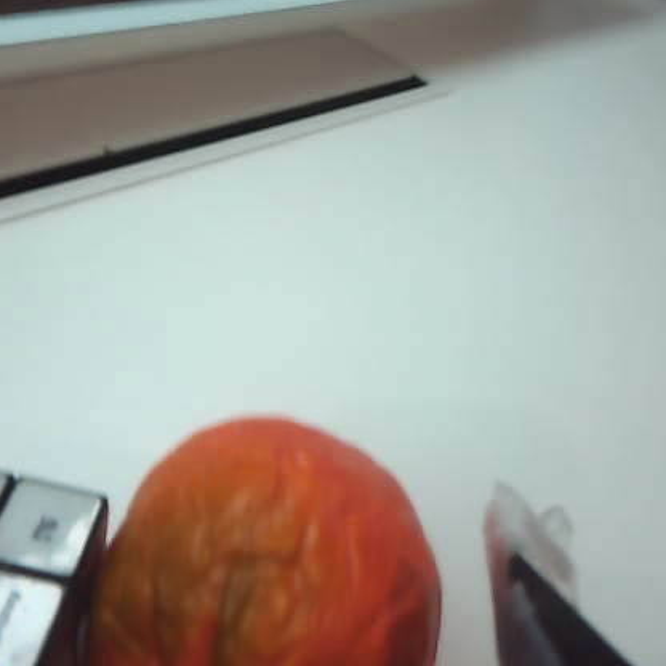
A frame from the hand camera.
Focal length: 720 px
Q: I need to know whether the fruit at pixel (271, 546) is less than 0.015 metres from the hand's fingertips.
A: No
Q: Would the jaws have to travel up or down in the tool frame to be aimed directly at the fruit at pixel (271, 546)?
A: Down
